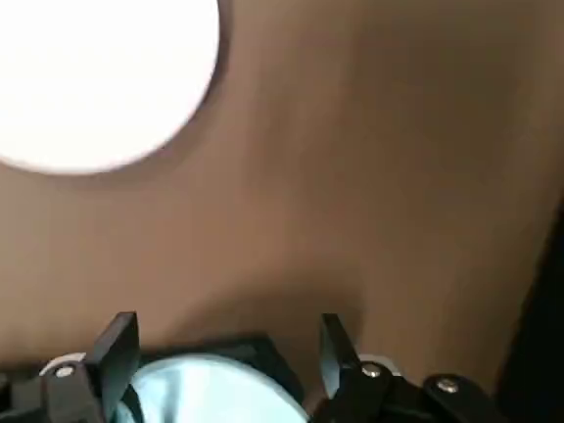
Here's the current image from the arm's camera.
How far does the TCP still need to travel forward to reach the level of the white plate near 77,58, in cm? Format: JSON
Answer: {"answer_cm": 9.8}
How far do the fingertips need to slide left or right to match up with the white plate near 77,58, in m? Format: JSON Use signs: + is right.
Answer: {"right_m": -0.102}
